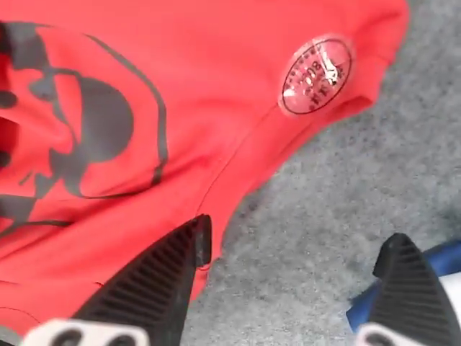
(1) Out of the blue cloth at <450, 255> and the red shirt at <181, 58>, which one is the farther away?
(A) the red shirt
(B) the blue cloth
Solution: B
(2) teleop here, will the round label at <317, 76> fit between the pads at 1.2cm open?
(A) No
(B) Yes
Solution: A
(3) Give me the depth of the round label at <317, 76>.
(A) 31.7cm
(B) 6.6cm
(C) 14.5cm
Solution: C
